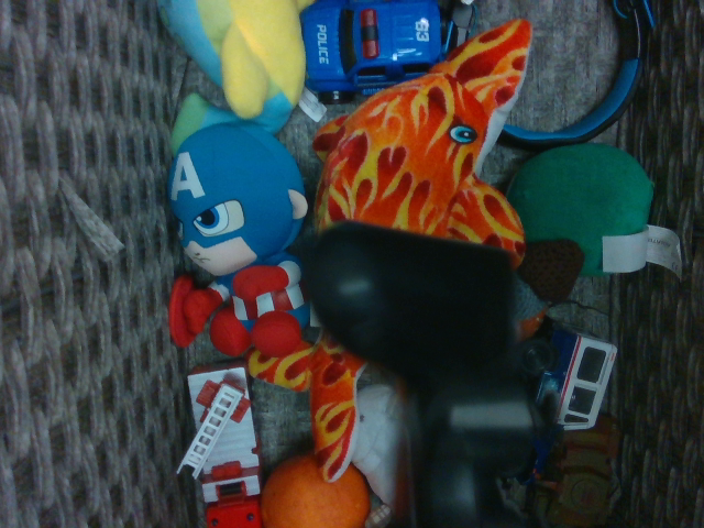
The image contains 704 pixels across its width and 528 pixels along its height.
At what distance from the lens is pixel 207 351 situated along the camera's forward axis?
14.64 inches

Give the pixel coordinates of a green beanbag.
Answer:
(579, 204)

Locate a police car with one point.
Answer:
(367, 45)

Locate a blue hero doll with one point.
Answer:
(232, 220)

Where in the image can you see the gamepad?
(413,330)

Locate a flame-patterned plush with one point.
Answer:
[417, 164]
